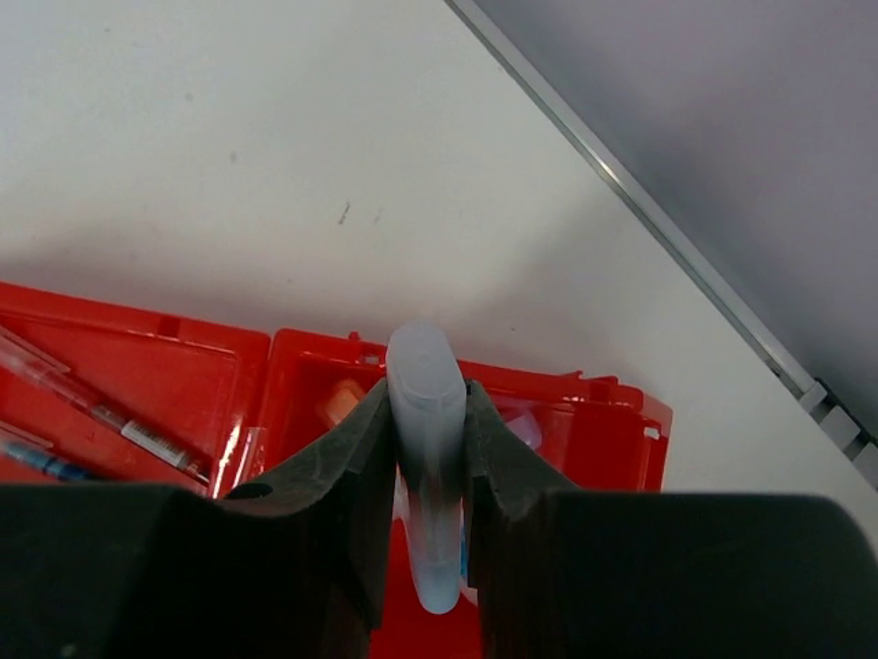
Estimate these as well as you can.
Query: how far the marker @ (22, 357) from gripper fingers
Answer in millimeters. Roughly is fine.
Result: 219
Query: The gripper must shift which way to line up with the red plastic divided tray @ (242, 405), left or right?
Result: left
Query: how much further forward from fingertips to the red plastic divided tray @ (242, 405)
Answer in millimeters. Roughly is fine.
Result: 19
